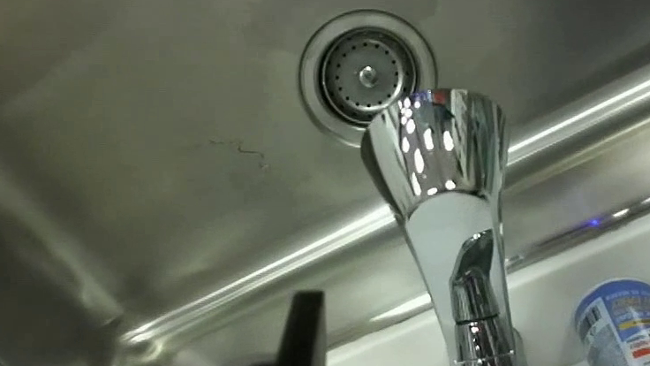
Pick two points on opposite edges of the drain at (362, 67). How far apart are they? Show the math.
Physical size: about 11.1 cm
Opposite edges: (308, 110), (413, 29)
Apparent size = sqrt((413 - 308)^2 + (110 - 29)^2) = 133 px
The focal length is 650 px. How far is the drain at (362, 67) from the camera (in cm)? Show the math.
Depth = focal length * physical size / apparent size = 650 * 11.1 / 133 = 54.2 cm
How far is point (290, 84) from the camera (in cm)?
54.5
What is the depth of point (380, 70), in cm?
54.1
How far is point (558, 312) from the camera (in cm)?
49.1
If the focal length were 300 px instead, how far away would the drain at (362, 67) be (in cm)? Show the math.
Depth = focal length * physical size / apparent size = 300 * 11.1 / 133 = 25.0 cm
